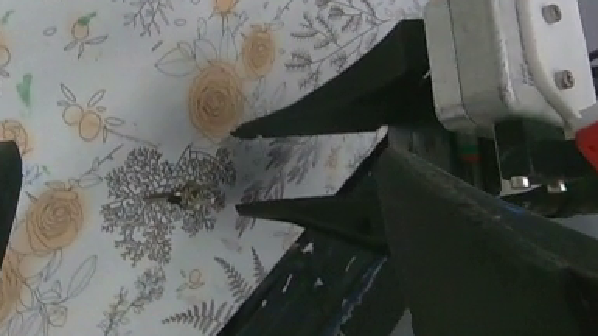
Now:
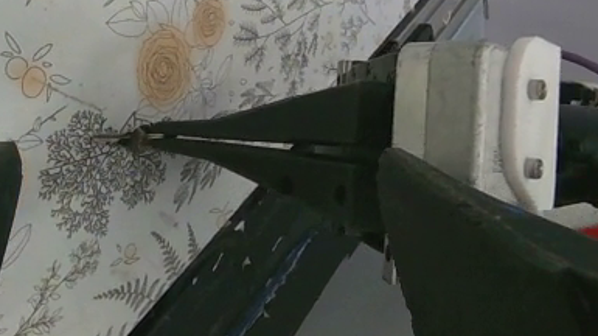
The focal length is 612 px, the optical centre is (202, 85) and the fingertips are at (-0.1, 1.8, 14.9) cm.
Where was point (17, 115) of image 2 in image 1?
[77, 157]
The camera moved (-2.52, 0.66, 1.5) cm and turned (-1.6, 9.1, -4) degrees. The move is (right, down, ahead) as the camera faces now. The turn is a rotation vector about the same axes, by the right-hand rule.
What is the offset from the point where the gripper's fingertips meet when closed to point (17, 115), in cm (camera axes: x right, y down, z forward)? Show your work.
In image 1: (77, 157)
Lens distortion: small
Without the rotation = (77, 157) rotated by (1.6, -9.1, 4) degrees = (-32, 130)
Parallax in x = -32 - 17 = -49 px
Pixels from centre = -32 - 202 = -234 px
Depth = (focal length × move right - pixels from centre × move ahead) / parallax = (612 × (-2.52) - (-234) × 1.5) / (-49) = (-1542.24 - (-351)) / (-49) = -1191.24 / (-49) = 24.3 cm
Right of the camera = (x - centre x) × depth / focal length = (17 - 202) × 24.3 / 612 = -7.3 cm
Down from the camera = (y - centre y) × depth / focal length = (115 - 85) × 24.3 / 612 = 1.2 cm
From the fingertips = (right, down, depth) - fingertips = (-7.3, 1.2, 24.3) - (-0.1, 1.8, 14.9) = (-7.2, -0.6, 9.4) cm
Between the fingers? no
